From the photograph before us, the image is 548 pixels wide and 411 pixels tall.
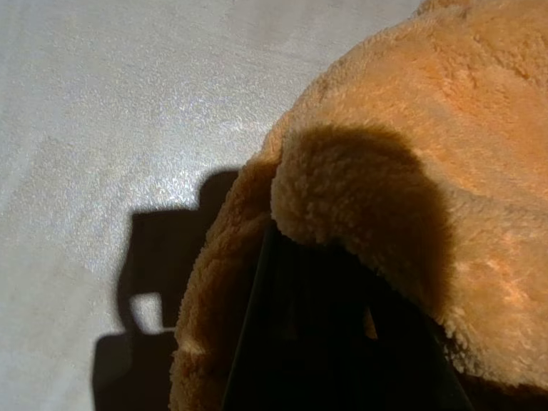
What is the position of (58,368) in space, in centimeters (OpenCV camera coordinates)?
(-7.4, 5.7, 15.8)

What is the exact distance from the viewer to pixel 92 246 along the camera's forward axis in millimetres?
162

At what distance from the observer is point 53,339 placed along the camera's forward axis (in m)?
0.160

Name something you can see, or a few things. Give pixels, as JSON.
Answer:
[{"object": "fluffy cloth", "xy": [504, 137]}, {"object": "tabletop", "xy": [4, 137]}]

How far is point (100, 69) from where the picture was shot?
0.166 m

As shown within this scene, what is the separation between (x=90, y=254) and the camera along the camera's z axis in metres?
0.162

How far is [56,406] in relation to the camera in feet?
0.513

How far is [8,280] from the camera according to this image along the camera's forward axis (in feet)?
0.529

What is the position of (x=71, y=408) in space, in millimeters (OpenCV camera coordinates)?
(-69, 70, 157)

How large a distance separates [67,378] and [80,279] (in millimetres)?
34

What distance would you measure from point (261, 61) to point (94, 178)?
2.92 inches

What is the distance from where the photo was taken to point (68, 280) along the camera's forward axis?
16.2 cm

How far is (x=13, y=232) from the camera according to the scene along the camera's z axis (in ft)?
0.528
